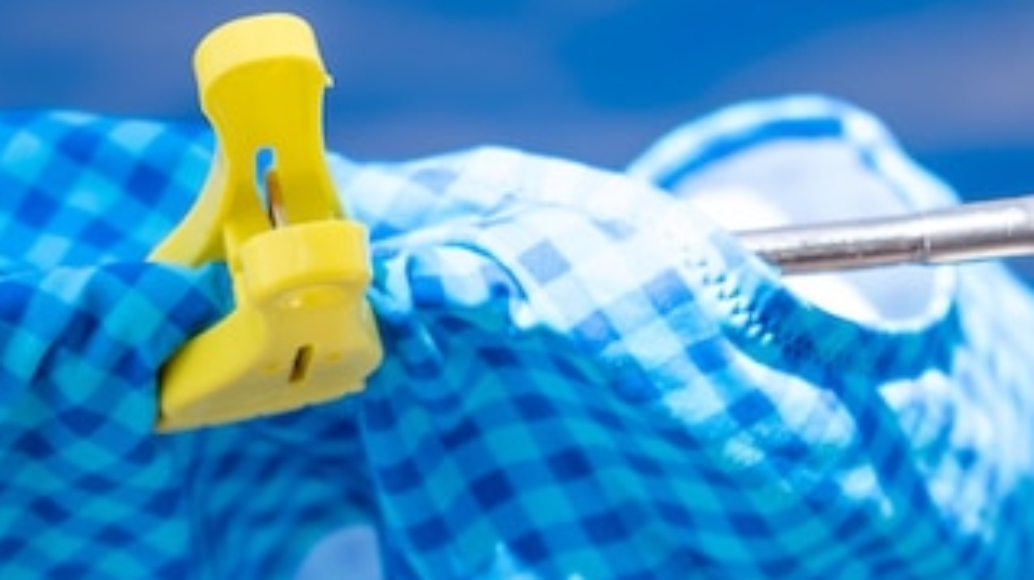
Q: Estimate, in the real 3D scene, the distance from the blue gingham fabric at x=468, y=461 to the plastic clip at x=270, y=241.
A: About 11.0 cm.
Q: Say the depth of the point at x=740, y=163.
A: It's roughly 82.4 cm from the lens.
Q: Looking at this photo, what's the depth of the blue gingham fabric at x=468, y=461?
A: Roughly 72.5 cm.
